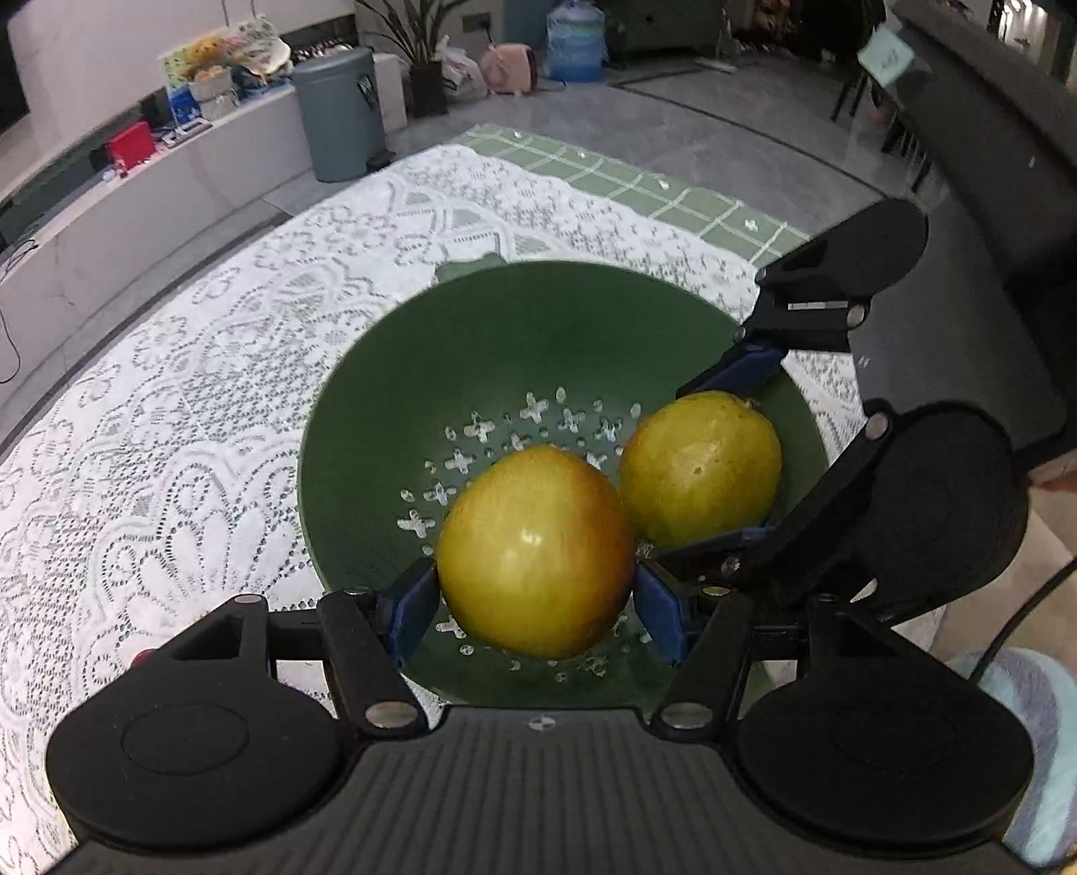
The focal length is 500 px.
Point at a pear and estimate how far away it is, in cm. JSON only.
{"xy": [536, 551], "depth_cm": 12.4}
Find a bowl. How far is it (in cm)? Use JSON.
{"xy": [539, 317], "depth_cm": 24.2}
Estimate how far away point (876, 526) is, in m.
0.102
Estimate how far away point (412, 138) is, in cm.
148.4
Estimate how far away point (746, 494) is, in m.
0.174
